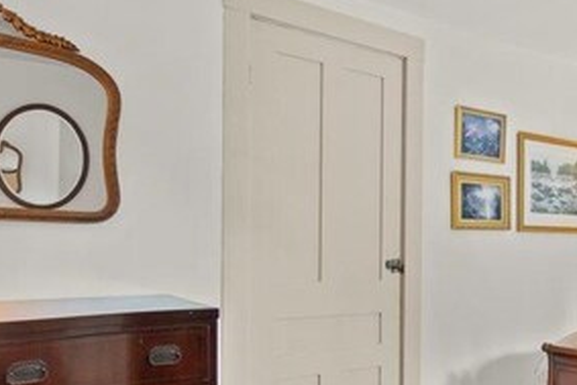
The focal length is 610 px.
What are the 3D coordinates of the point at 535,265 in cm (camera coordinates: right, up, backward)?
(148, -44, -341)

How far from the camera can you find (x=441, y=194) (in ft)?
10.2

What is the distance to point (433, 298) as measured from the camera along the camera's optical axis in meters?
3.05

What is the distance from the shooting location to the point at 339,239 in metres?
2.88

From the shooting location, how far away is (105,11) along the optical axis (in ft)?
8.06

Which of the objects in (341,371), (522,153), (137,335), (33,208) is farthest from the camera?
(522,153)

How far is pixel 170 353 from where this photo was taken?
1.90 metres

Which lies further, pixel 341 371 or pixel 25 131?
pixel 341 371

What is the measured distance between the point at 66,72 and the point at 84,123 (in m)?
0.18

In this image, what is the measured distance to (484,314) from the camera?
10.5 ft

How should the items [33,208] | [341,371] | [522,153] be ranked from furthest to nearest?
[522,153] > [341,371] > [33,208]

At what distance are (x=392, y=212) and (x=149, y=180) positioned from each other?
1.17 m

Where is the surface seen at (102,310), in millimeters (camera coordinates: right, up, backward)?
(-519, -352, -1906)

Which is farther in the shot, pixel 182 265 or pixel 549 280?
pixel 549 280

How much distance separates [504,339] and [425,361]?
1.93 ft

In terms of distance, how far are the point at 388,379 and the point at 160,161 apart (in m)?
1.49

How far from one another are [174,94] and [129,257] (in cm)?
65

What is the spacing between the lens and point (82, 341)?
5.86 ft

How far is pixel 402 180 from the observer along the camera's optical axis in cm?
304

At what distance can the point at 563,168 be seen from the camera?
140 inches

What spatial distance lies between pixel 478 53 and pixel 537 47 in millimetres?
450

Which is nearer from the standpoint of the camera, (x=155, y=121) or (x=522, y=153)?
(x=155, y=121)

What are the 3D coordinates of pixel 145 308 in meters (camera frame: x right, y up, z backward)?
(-0.41, -0.36, -1.94)
